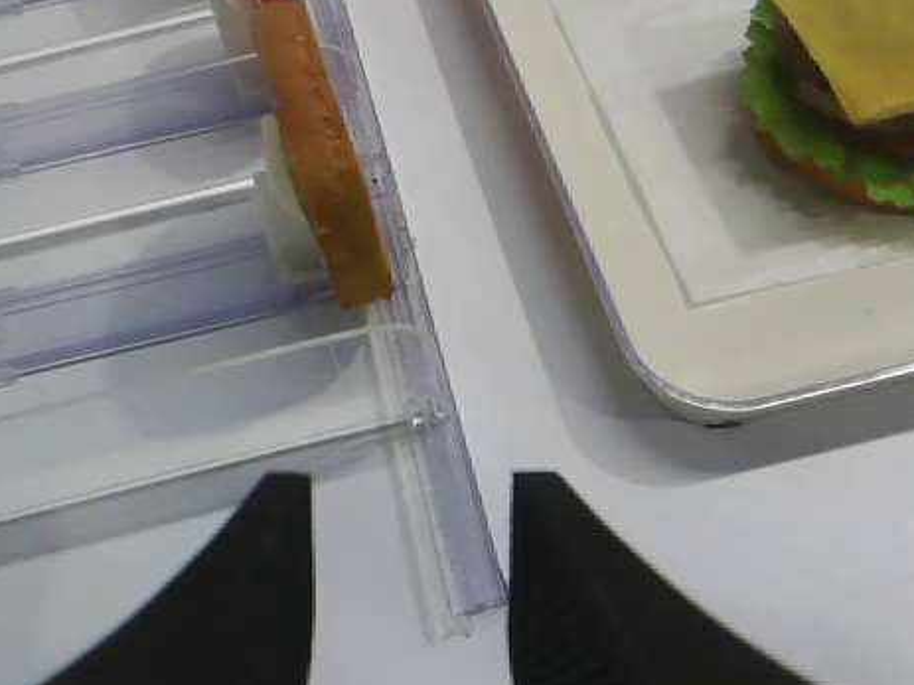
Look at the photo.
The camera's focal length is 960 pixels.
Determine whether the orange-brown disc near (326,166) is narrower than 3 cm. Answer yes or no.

Yes.

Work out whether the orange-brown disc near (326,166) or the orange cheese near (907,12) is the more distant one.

The orange cheese is further.

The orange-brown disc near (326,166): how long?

Around 9.6 cm, longest side.

